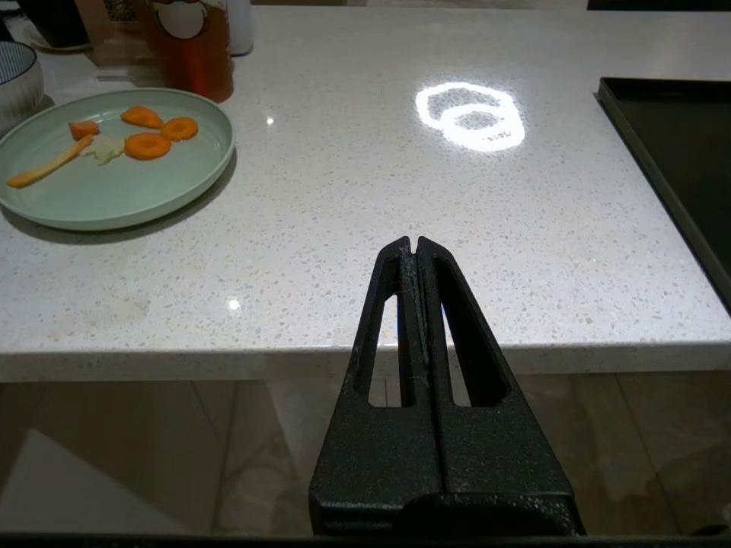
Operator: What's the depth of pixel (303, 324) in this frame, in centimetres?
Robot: 34.2 centimetres
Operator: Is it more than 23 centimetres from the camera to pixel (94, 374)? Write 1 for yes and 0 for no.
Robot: 1
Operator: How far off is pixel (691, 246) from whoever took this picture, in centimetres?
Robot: 39.3 centimetres
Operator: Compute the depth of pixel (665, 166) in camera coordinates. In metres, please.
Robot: 0.469 metres
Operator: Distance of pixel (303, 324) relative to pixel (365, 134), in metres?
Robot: 0.245 metres
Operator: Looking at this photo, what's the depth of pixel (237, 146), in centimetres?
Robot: 48.8 centimetres
